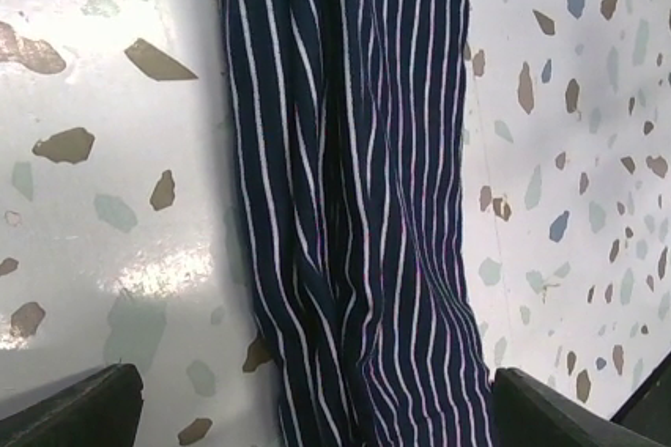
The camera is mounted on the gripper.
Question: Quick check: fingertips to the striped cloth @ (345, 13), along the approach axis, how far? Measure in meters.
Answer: 0.068

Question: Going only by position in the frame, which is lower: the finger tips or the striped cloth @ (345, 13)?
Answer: the finger tips

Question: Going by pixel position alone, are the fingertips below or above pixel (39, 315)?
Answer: below

